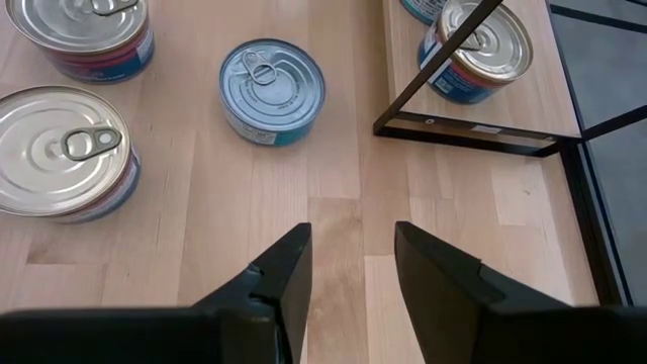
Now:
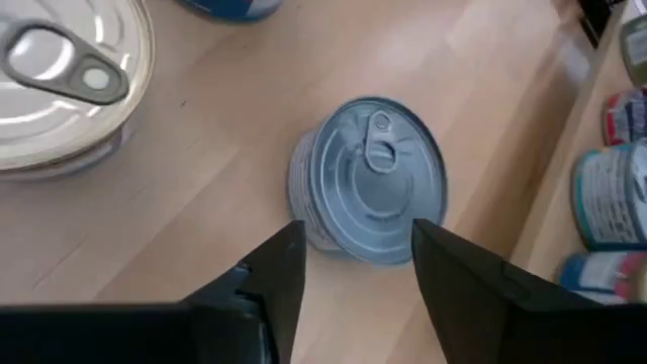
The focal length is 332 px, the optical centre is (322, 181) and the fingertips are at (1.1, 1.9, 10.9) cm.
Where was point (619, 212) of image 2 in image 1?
out of view
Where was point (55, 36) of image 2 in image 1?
[77, 135]
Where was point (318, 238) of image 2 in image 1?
[262, 137]
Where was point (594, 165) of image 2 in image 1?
out of view
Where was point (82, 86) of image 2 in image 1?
[103, 144]
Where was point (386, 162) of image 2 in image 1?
[269, 75]
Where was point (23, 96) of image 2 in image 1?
[86, 166]
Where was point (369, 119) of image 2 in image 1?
[243, 61]
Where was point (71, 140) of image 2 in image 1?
[113, 174]
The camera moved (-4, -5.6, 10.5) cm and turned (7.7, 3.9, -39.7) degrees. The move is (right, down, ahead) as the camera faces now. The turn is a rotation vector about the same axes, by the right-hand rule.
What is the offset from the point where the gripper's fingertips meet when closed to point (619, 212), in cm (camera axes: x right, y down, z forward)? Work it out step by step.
In image 1: out of view, so can't triangulate
Estimated depth: about 20.0 cm
Right of the camera: about 18.2 cm
Down from the camera: about 1.9 cm
Offset = (right, down, depth) - fingertips = (18.2, 1.9, 20.0) - (1.1, 1.9, 10.9) = (17.1, 0.0, 9.1) cm
Between the fingers? no
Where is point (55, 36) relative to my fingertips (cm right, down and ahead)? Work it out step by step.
In image 1: (77, 135)
Lens distortion: small
With the camera's turn undone = (77, 135) rotated by (-7.7, -3.9, 39.7) degrees = (127, 22)
Disparity in x = 127 - 55 = 72 px
Pixels from centre = 127 - 322 = -195 px
Depth = (focal length * move right - pixels from centre * move ahead) / disparity = (332 * (-4) - (-195) * 10.5) / 72 = (-1328 - (-2047.5)) / 72 = 719.5 / 72 = 10.0 cm
Right of the camera: about -8.2 cm
Down from the camera: about -4.4 cm
Offset = (right, down, depth) - fingertips = (-8.2, -4.4, 10.0) - (1.1, 1.9, 10.9) = (-9.3, -6.3, -0.9) cm
Between the fingers? no
